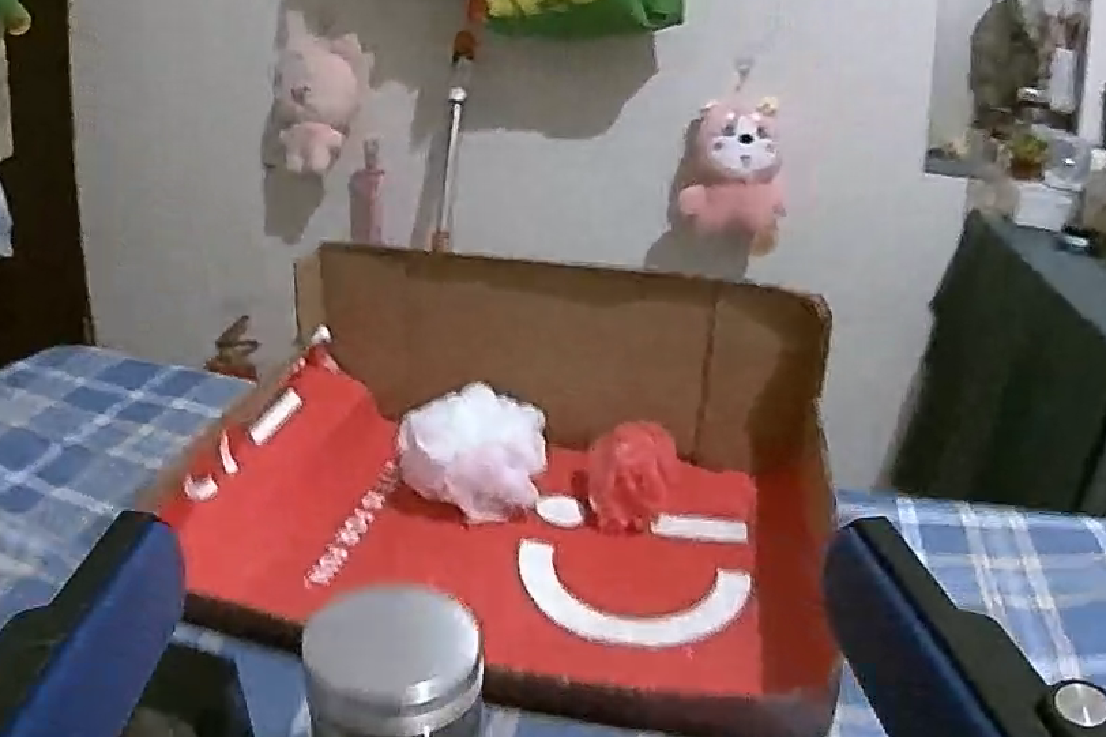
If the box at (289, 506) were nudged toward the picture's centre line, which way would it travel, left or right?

right

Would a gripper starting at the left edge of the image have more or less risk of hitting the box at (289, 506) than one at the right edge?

more

